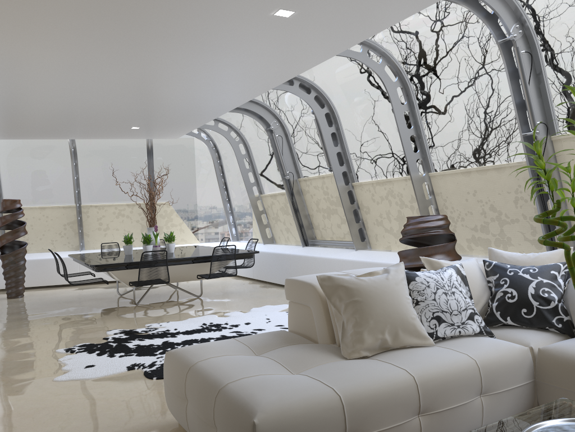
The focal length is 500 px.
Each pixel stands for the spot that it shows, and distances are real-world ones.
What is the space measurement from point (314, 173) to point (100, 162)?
5.12 metres

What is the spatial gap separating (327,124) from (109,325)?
4047 millimetres

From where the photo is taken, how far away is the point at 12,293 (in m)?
9.10

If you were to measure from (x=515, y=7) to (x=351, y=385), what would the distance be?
147 inches

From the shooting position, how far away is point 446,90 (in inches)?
217

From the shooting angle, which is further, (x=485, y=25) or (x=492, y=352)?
(x=485, y=25)

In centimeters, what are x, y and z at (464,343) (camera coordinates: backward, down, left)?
(-299, 76, -106)

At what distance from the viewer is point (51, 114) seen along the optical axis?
717 centimetres

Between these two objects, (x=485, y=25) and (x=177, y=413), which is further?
(x=485, y=25)

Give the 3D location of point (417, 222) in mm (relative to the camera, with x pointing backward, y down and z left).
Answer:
(-5060, 66, -1321)

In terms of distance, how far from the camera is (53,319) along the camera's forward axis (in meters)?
6.95

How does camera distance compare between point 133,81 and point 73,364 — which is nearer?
point 73,364

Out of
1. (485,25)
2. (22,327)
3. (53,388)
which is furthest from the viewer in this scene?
(22,327)

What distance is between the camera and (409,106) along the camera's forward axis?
598cm

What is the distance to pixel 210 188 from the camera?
1150 cm

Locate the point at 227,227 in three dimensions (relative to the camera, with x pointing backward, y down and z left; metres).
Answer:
(-11.87, 0.27, 1.44)

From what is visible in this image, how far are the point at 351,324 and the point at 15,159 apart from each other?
9.63 m

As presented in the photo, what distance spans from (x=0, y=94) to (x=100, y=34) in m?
2.55

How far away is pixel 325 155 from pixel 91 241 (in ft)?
20.7

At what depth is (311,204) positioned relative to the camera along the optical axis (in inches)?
336

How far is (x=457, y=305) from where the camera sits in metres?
3.14

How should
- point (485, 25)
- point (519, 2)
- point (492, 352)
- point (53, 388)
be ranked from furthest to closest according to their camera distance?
point (485, 25)
point (519, 2)
point (53, 388)
point (492, 352)

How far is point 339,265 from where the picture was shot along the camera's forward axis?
7397 mm
